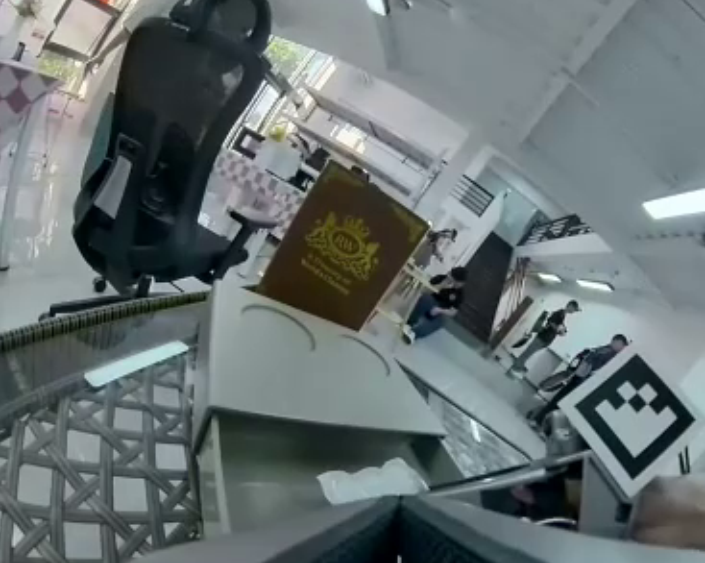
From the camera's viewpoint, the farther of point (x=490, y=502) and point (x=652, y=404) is point (x=490, y=502).
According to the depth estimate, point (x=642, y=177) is two hundred three centimetres from the camera.
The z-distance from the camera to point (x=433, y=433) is twenty-six centimetres.
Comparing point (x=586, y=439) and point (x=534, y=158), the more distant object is point (x=534, y=158).
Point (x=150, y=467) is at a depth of fifteen centimetres.
